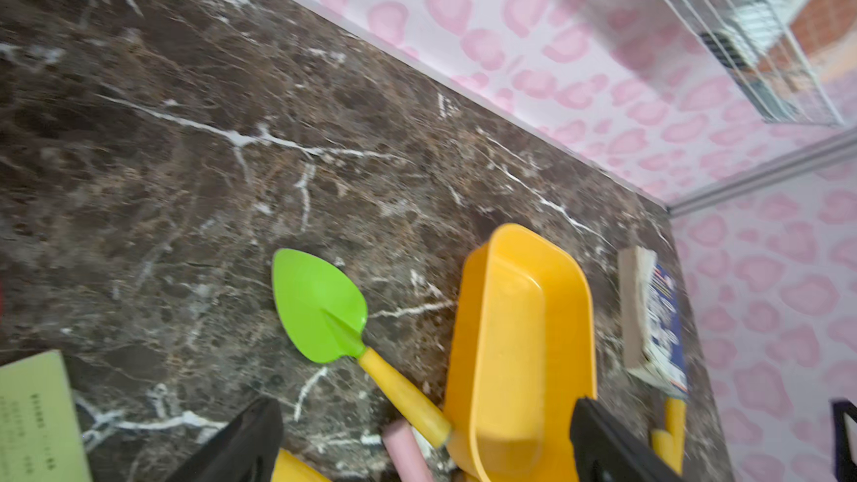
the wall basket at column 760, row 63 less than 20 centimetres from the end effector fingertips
Nope.
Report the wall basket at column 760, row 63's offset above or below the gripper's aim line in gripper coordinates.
Up by 7.9 centimetres.
